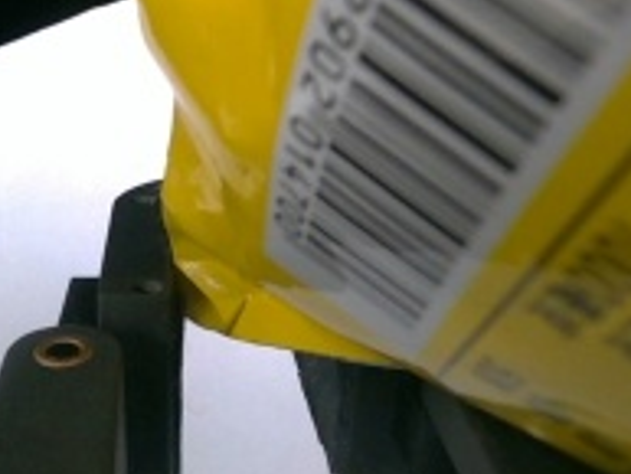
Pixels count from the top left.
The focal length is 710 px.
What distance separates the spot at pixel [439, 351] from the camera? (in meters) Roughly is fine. 0.07 meters
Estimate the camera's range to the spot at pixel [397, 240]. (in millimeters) 61 millimeters
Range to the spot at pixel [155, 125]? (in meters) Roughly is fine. 0.32 meters
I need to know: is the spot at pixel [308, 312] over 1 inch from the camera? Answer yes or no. yes
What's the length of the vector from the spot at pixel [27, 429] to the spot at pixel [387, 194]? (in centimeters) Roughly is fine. 4 centimeters
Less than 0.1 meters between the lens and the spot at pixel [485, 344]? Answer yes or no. yes
